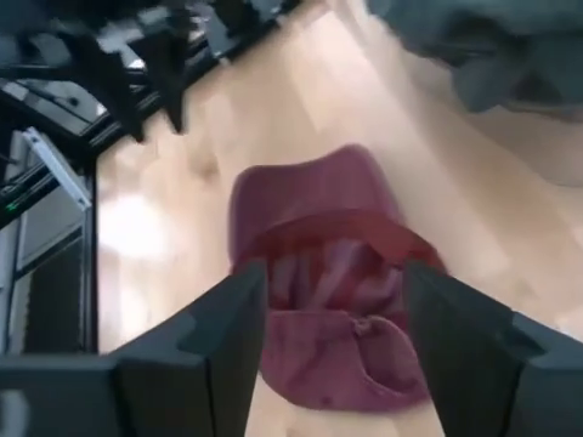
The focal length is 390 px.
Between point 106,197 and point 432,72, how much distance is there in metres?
0.526

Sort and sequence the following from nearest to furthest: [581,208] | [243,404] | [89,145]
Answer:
1. [243,404]
2. [581,208]
3. [89,145]

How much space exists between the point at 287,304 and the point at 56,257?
2137 mm

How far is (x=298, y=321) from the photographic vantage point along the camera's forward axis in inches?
13.11

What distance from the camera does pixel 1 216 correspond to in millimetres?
770

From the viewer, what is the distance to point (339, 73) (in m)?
0.496

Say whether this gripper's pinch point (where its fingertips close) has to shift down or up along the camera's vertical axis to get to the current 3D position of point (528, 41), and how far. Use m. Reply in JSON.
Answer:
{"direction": "up", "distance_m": 0.127}

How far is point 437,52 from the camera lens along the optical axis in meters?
0.277

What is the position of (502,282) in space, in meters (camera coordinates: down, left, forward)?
(0.051, -0.169, 0.313)

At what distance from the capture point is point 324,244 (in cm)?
40.3

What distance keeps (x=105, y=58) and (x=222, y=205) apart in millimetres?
240

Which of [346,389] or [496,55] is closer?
[496,55]

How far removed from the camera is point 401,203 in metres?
0.384

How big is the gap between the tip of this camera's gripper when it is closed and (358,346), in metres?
0.236

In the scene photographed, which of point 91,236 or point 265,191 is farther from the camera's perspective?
point 91,236

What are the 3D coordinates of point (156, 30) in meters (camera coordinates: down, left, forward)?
(-0.132, 0.095, 0.277)

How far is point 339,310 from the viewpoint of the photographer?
33.7 centimetres

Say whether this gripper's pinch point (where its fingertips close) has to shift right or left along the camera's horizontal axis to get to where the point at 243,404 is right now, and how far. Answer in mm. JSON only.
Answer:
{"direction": "left", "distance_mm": 23}

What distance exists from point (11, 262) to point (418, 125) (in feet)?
8.651

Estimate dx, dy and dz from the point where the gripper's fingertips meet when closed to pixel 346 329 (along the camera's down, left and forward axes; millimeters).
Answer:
(75, -33, 220)

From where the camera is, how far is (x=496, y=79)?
0.842 ft

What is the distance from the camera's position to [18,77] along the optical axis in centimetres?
29.1

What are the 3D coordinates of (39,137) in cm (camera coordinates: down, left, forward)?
(-13.1, 40.8, 64.3)

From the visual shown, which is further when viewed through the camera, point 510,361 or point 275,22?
point 275,22

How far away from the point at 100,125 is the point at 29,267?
6.266 feet

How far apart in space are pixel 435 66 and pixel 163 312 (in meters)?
0.424

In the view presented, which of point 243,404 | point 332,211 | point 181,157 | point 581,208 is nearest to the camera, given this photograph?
point 243,404
